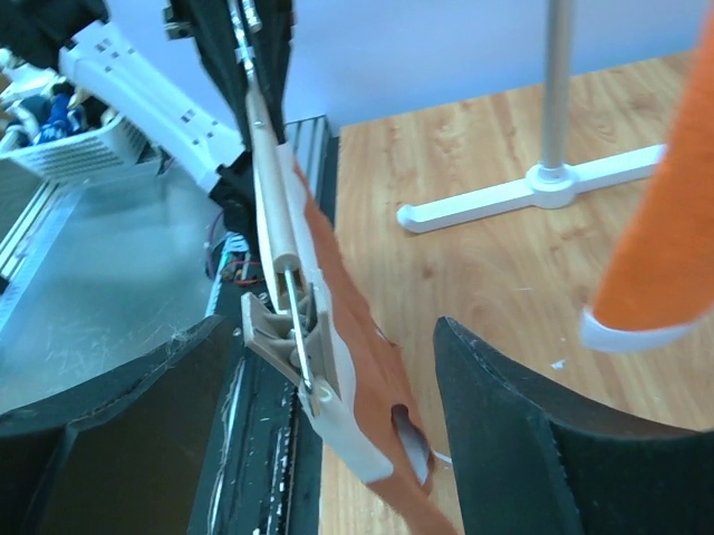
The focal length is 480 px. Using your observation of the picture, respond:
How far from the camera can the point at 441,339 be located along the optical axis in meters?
0.139

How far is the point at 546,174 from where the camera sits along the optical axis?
559 mm

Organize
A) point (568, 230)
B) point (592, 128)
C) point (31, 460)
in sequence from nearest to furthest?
point (31, 460)
point (568, 230)
point (592, 128)

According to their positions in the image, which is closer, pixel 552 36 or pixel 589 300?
pixel 552 36

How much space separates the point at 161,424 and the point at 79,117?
3.015ft

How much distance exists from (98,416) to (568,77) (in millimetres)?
517

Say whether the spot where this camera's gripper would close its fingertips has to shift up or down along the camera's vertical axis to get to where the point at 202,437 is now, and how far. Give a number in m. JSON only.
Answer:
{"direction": "down", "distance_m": 0.025}

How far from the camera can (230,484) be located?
1.475 ft

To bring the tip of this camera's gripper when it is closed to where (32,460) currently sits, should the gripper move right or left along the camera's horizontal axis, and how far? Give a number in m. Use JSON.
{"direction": "left", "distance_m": 0.031}

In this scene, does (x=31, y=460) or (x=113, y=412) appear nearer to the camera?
(x=31, y=460)

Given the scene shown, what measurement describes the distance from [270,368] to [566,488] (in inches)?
19.09

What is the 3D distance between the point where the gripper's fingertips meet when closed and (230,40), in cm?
18.0

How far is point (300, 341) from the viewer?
151 millimetres

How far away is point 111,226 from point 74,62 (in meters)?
0.378

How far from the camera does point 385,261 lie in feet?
1.918

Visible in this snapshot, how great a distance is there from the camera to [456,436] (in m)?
0.117

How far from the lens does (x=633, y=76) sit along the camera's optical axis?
69.4 centimetres

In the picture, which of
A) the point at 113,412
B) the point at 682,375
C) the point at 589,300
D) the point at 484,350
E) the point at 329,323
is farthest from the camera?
the point at 589,300

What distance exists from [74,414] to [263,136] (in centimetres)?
18.4

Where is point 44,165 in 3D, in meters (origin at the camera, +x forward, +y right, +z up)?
(0.865, -0.574, 0.187)

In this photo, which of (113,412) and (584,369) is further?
(584,369)

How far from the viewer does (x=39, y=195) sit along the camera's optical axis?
36.19 inches

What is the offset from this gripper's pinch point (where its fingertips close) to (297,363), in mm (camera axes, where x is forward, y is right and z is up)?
(8, -12, -13)

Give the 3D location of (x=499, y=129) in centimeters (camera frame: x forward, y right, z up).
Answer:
(69.2, 20.5, 19.9)

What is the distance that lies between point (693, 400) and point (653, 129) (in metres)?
0.374

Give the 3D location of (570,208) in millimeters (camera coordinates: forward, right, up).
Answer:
(564, 251, 69)

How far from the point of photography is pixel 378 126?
30.52 inches
